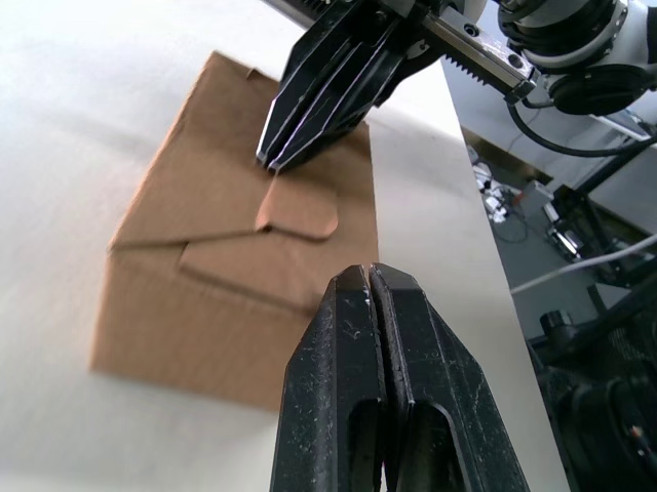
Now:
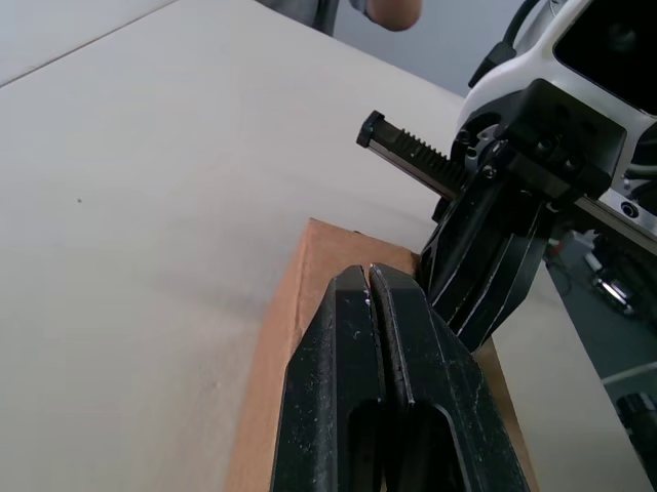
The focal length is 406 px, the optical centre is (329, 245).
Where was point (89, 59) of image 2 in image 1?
out of view
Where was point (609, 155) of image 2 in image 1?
out of view
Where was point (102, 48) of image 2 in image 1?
out of view
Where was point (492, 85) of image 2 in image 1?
out of view
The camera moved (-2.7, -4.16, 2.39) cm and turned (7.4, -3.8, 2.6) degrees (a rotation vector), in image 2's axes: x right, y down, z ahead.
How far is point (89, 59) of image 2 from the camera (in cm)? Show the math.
Same point in image 1: out of view, so can't triangulate
Depth by eye ~ 26.0 cm
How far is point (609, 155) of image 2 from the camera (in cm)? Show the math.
Same point in image 1: out of view, so can't triangulate
Depth by eye ~ 11.4 cm
